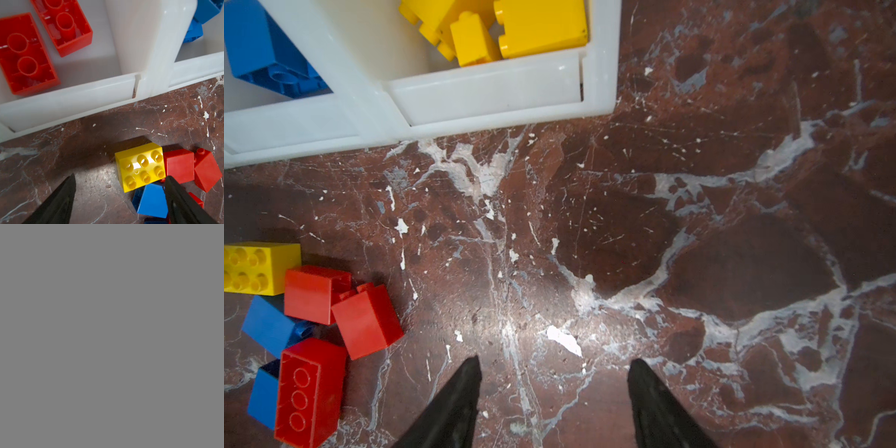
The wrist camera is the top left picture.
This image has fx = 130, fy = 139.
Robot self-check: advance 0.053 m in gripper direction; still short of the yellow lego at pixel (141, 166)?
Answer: no
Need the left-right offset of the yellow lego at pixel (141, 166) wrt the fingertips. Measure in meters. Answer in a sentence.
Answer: Compared with the fingertips, the yellow lego at pixel (141, 166) sits off to the side by 0.023 m right.
